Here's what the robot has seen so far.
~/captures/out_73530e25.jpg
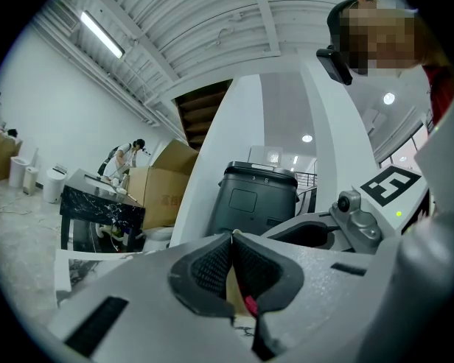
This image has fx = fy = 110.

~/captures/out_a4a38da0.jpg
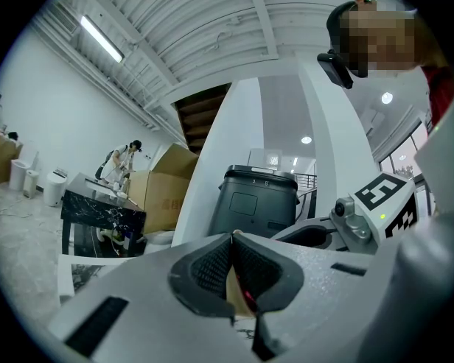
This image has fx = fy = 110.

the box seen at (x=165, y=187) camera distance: 0.81 m
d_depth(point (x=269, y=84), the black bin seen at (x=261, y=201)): 1.47 m
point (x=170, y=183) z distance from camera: 0.85 m
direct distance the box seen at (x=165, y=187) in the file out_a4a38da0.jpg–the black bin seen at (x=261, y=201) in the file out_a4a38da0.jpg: 0.71 m
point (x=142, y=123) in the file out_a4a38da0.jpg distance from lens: 2.54 m
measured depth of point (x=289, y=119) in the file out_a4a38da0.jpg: 2.84 m
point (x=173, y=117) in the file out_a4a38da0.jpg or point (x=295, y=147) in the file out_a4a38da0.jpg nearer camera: point (x=173, y=117) in the file out_a4a38da0.jpg
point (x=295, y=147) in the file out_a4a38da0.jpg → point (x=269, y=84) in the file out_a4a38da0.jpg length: 2.48 m
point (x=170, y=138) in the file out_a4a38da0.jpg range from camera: 3.47 m
